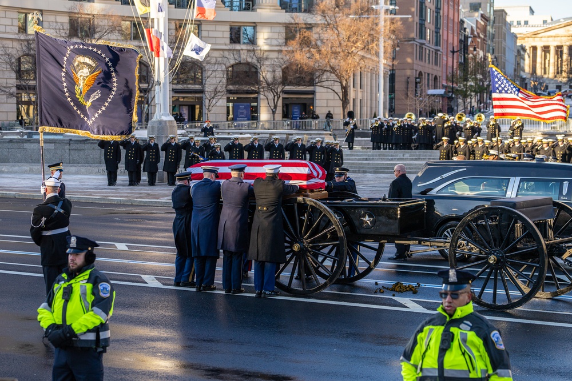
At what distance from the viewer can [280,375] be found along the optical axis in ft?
23.7

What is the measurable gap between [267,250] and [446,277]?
572cm

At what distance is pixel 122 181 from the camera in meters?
30.8

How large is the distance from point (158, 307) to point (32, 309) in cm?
162

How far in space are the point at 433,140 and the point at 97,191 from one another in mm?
18273

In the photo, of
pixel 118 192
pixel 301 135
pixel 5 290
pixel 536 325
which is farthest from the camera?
pixel 301 135

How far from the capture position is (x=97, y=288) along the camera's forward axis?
18.4ft

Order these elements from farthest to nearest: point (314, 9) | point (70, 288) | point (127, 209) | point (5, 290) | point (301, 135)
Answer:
point (314, 9) → point (301, 135) → point (127, 209) → point (5, 290) → point (70, 288)

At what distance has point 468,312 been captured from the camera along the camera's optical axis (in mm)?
4562

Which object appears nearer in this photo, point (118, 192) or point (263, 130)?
point (118, 192)

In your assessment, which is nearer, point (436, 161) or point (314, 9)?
point (436, 161)

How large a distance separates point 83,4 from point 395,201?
5238 centimetres

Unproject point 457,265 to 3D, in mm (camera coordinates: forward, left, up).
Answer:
(11773, -2692, -1178)

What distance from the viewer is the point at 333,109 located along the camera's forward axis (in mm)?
67875

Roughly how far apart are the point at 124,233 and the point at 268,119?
165ft

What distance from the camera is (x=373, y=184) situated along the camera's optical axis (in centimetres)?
2847

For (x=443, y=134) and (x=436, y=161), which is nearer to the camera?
(x=436, y=161)

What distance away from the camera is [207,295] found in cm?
1065

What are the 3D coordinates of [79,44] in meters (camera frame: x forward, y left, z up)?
(13.77, 3.79, 2.68)

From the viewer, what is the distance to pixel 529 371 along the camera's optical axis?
7328mm

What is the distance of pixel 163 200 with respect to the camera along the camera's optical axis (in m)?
23.5

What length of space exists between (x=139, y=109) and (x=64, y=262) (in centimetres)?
5391

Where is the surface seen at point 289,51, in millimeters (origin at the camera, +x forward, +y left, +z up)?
(59844, -297, 11149)
